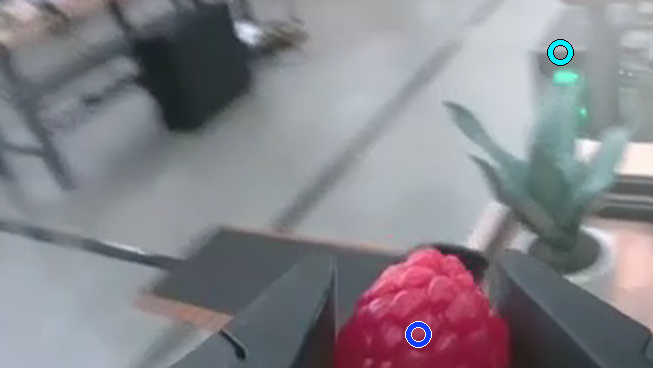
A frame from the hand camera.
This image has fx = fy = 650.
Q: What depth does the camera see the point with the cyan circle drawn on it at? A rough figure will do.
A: 2.2 meters
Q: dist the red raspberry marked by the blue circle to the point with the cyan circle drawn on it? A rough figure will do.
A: 2.3 meters
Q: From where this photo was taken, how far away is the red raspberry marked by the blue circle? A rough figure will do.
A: 0.1 meters
